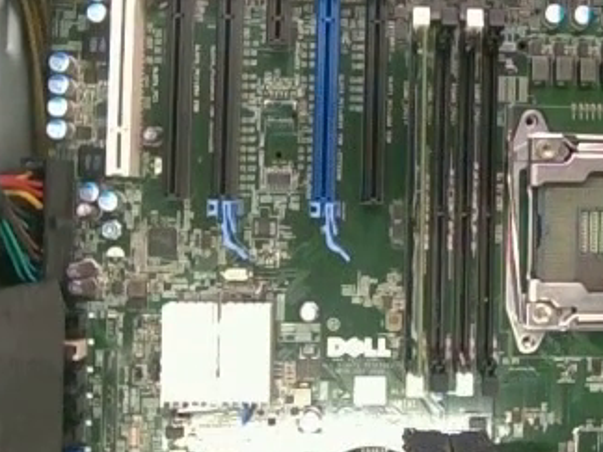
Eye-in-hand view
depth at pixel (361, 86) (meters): 0.313
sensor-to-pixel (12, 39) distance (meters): 0.310
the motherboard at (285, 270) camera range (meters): 0.319
